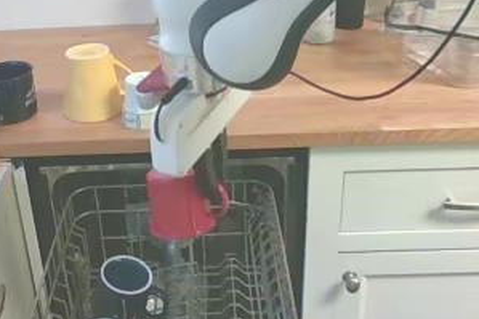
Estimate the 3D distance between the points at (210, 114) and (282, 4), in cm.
23.2
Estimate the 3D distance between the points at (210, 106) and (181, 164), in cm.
8.4
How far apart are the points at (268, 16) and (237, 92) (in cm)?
26.1
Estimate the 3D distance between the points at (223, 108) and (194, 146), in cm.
7.5
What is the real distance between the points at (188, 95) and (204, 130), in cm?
5.1
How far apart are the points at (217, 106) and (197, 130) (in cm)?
4.9
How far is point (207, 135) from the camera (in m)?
0.742
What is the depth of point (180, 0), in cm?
65.8
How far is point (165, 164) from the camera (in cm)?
70.9
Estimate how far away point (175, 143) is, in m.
0.688
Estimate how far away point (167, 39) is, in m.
0.701
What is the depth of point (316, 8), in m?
0.529
